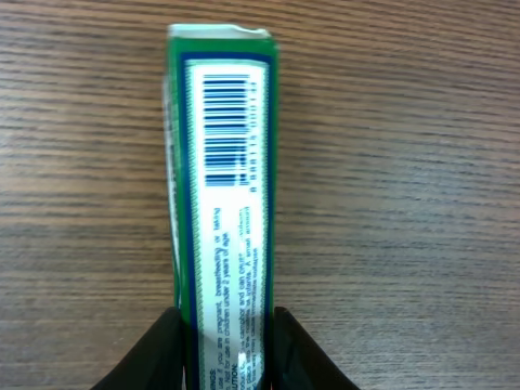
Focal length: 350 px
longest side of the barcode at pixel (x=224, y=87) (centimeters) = 2.3
